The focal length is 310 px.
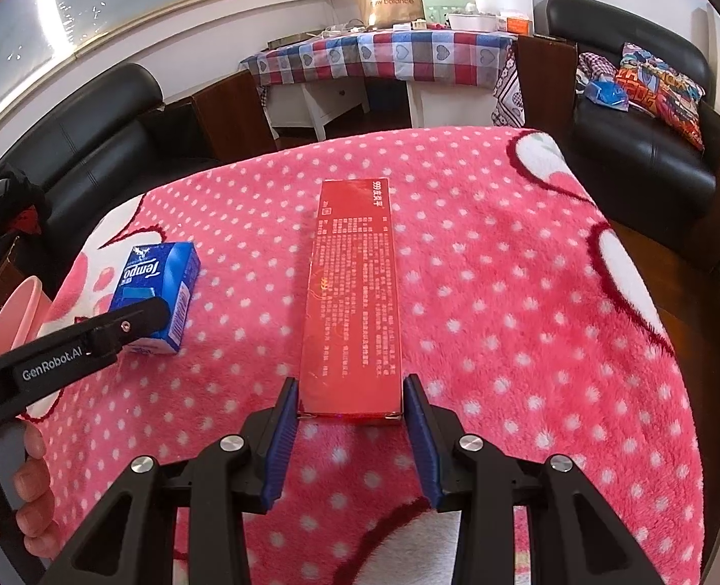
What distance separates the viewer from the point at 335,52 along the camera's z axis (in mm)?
962

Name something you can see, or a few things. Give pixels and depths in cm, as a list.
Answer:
- checked cloth (381,54): 88.7 cm
- tissue pack (158,289): 16.0 cm
- long red box (353,300): 13.2 cm

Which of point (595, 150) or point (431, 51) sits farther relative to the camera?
point (431, 51)

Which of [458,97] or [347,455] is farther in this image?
[458,97]

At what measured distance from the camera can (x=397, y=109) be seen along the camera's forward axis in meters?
1.579

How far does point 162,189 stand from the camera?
11.12 inches

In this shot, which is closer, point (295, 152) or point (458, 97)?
point (295, 152)

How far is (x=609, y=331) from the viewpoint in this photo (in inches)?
4.58

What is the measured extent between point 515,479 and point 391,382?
58 millimetres

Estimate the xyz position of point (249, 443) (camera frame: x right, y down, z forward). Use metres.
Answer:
(-0.030, 0.041, 0.075)

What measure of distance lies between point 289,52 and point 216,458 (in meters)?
1.497

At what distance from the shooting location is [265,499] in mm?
60

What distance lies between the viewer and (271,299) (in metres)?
0.175

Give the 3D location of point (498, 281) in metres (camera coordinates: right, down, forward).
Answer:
(0.073, -0.006, 0.153)

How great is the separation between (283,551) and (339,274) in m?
0.124

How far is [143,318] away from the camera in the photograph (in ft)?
0.443

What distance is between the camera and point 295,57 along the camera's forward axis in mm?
1055

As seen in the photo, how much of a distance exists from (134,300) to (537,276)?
23.5 cm
